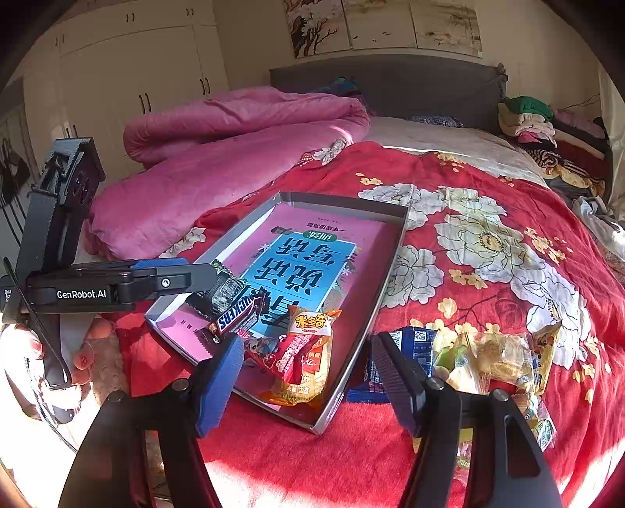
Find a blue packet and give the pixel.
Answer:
(406, 352)

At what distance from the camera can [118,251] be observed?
32.6 centimetres

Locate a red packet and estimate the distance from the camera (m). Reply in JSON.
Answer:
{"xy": [298, 359], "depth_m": 0.139}

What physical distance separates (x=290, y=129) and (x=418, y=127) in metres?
0.901

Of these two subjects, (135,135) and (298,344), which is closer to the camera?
(298,344)

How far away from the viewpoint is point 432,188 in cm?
41.3

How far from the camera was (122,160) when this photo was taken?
144.0 centimetres

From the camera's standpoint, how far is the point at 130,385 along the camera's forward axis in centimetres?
20.3

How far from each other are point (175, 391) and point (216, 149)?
658mm

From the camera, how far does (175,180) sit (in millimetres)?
402

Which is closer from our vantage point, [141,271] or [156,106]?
[141,271]

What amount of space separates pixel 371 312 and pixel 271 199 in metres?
0.277

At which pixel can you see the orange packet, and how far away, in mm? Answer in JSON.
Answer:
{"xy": [313, 324], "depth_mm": 197}

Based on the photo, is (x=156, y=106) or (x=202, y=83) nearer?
(x=156, y=106)

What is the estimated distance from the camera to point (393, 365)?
0.289 ft

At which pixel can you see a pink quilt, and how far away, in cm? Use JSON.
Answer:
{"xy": [242, 148], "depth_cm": 56.1}

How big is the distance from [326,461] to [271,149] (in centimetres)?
63.2

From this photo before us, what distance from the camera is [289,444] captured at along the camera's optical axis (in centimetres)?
14.9

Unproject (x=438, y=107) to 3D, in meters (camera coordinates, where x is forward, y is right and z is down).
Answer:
(1.340, 1.012, -1.304)

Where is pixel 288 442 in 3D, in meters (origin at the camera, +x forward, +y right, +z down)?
(0.150, -0.016, 0.129)

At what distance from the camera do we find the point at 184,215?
39.5 cm
